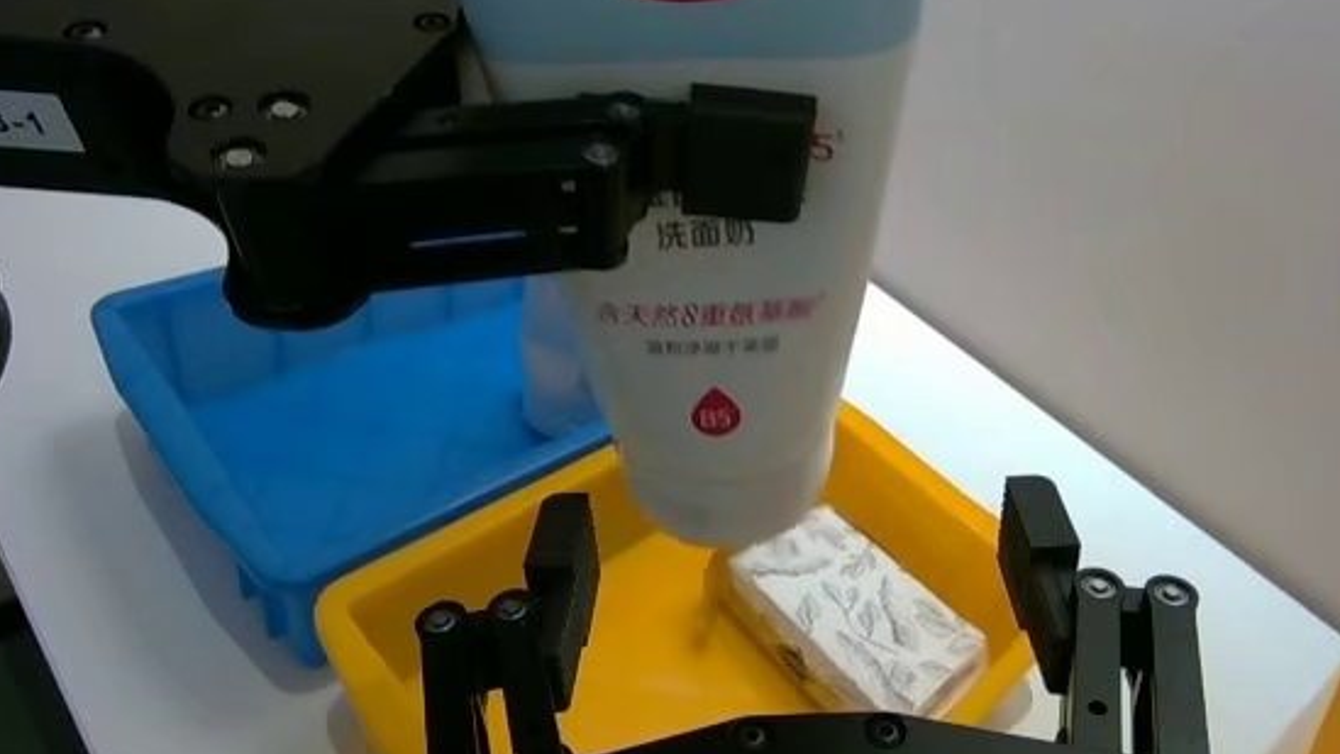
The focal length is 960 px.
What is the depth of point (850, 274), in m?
0.17
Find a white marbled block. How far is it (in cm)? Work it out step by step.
Position in the image: (855, 611)
Opposite edges: (802, 682), (900, 563)
Size in pixels = √((900 - 802)² + (682 - 563)²) = 154 px
Physical size ≈ 6.7 cm
Depth = focal length × physical size / size in pixels = 960 × 6.7 / 154 = 41.8 cm
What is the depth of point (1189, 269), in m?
0.51
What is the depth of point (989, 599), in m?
0.41
